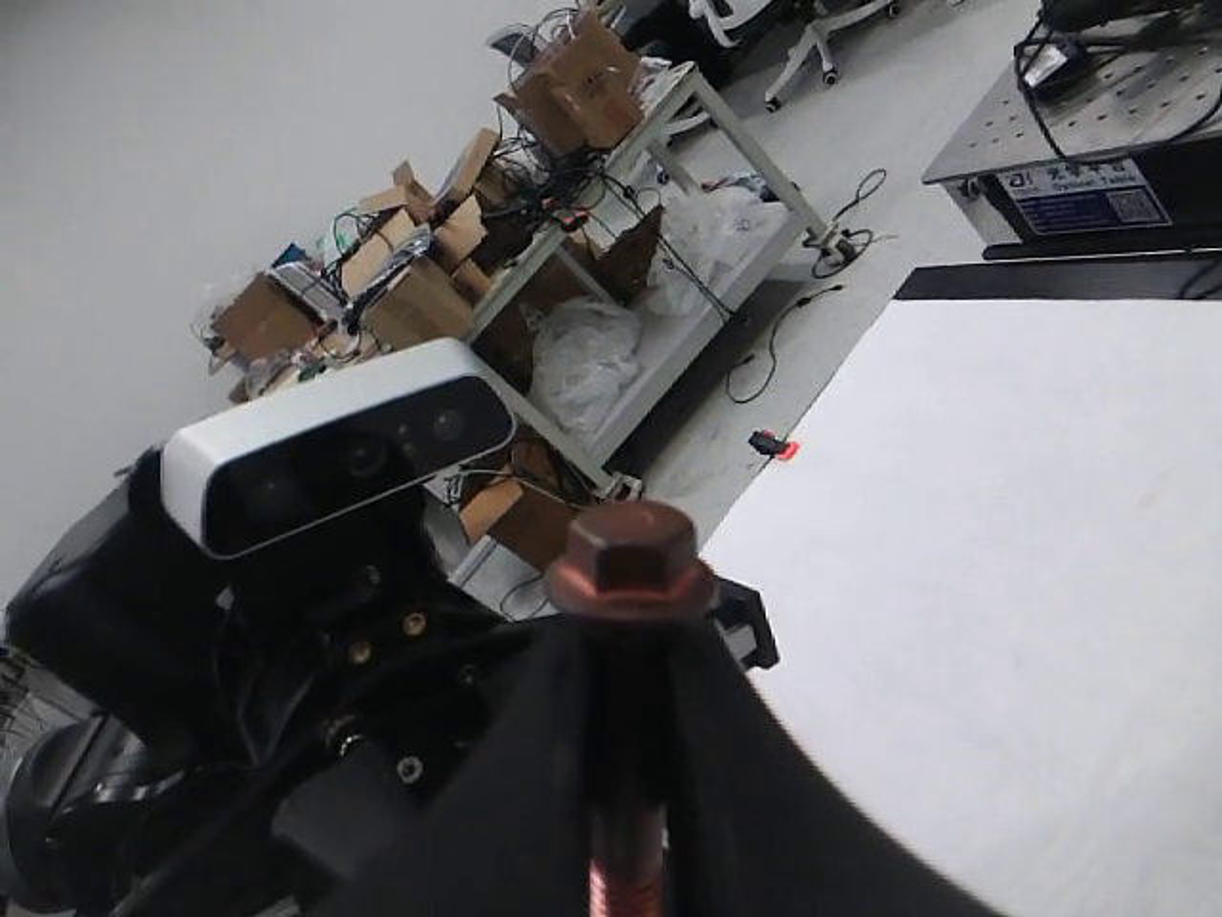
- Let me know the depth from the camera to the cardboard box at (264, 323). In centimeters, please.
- 381 cm
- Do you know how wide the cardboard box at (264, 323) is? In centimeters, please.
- 31 cm
